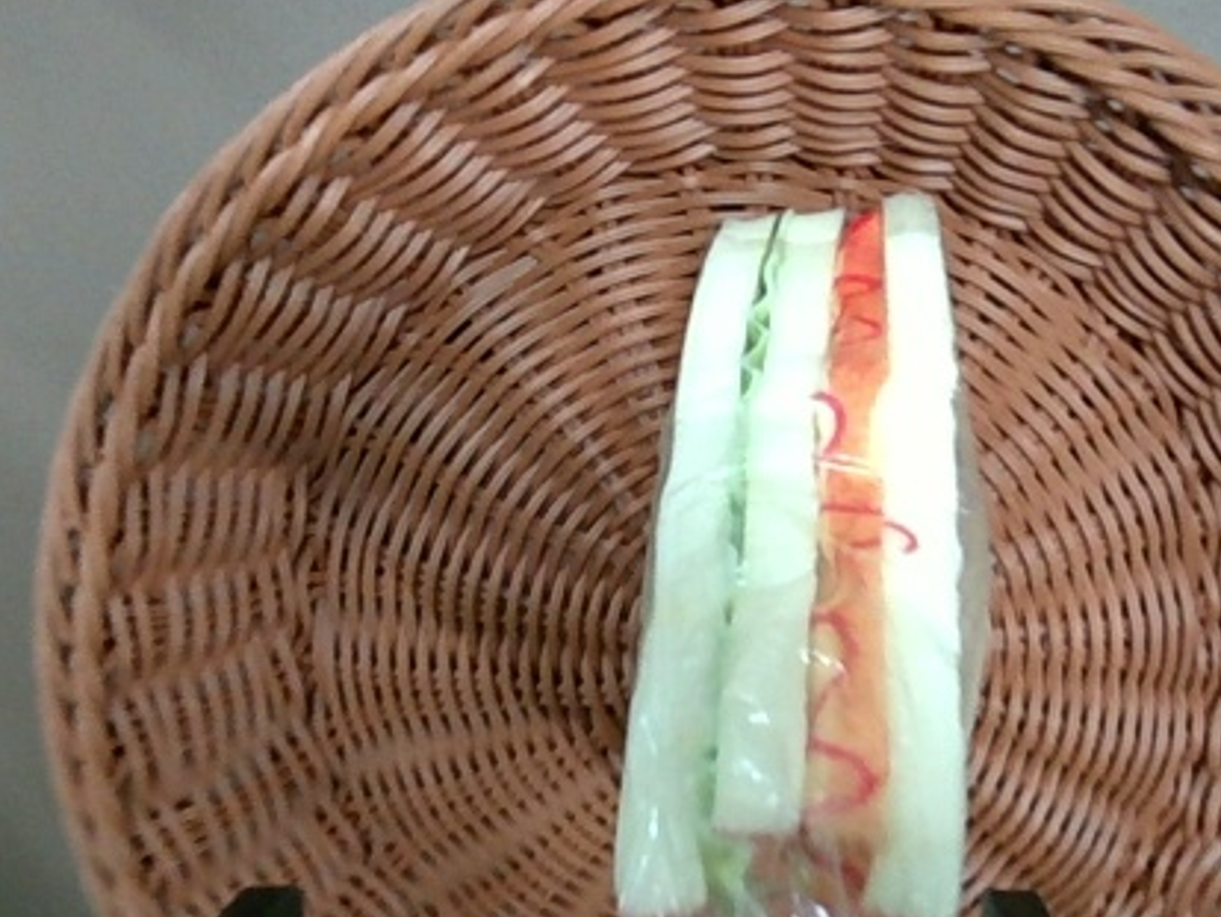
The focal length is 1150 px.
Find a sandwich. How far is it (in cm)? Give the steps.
Position in the image: (806, 591)
Endpoints: (652, 556), (961, 565)
Size in pixels = √((961 − 652)² + (565 − 556)²) = 309 px
Actual size ≈ 5.0 cm
Distance = focal length × actual size ÷ size in pixels = 1150 × 5.0 ÷ 309 = 18.6 cm
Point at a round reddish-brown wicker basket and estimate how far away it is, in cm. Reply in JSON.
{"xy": [314, 555], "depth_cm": 27.0}
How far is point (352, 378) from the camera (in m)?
0.262
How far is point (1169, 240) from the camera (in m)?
0.230
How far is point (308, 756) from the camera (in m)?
0.275
